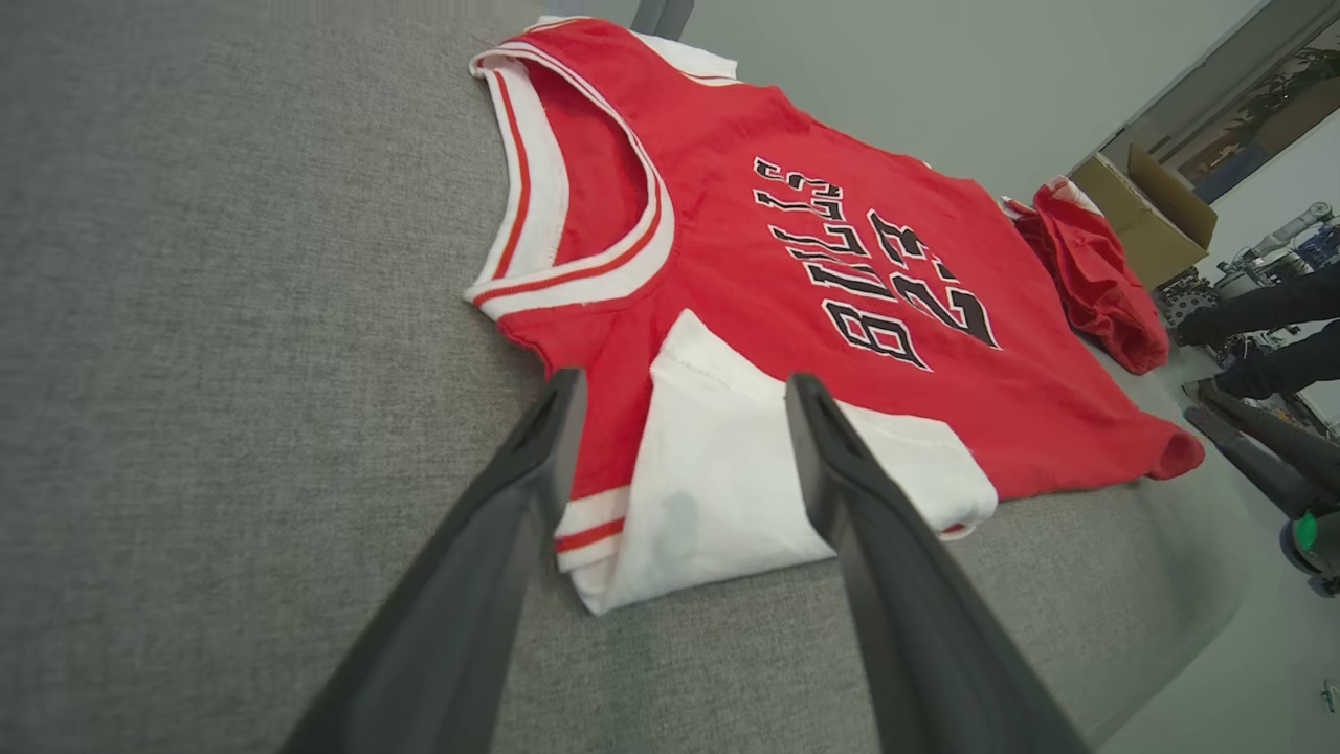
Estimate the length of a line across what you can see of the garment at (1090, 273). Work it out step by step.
True size ≈ 17.3 cm
Edges: (1041, 189), (1147, 372)
Apparent size = sqrt((1147 - 1041)^2 + (372 - 189)^2) = 211 px
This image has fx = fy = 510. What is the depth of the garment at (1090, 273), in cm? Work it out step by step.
Depth = focal length * true size / apparent size = 510 * 17.3 / 211 = 41.8 cm
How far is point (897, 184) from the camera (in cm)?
35.5
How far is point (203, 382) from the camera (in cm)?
10.8
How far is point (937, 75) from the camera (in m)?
0.75
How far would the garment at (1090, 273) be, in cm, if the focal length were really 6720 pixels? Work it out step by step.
Depth = focal length * true size / apparent size = 6720 * 17.3 / 211 = 551.0 cm
